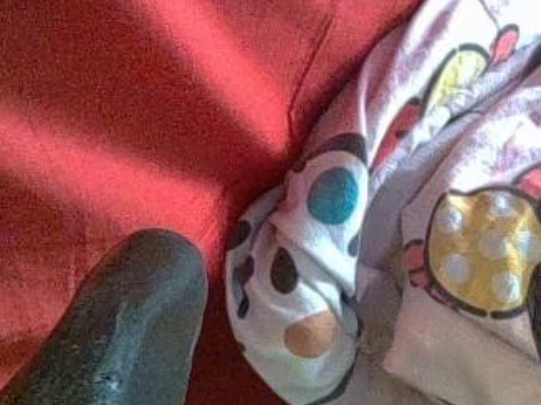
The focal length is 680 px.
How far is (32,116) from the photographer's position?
17.9cm

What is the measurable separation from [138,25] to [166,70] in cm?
2.7

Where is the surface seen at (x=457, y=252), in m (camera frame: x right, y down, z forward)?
(0.089, 0.024, 0.314)

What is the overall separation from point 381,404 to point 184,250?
28.1cm

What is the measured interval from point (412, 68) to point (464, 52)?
0.04 m

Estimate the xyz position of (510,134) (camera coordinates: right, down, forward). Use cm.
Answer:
(12.7, -3.6, 34.9)

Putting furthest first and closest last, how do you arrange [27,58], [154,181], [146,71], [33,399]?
[154,181] > [146,71] > [27,58] > [33,399]

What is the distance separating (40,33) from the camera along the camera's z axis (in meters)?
0.16

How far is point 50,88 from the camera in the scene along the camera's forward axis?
0.18 m

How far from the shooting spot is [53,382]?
0.07 meters

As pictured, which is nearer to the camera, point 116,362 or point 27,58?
point 116,362

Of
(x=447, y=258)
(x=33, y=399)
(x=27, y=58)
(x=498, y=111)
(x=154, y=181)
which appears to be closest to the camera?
(x=33, y=399)

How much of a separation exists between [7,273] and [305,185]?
14.8cm

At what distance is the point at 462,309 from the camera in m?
0.31

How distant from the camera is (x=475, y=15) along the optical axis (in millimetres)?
376

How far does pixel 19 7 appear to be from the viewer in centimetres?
15.1

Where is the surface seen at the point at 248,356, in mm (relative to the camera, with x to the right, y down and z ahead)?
(-11, 76, 324)

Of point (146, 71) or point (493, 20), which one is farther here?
point (493, 20)

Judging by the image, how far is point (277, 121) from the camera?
0.31 metres

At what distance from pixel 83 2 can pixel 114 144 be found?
61 mm

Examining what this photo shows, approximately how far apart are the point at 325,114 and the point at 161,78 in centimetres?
15.7

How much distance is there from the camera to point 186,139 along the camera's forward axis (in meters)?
0.25

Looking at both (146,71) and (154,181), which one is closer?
(146,71)
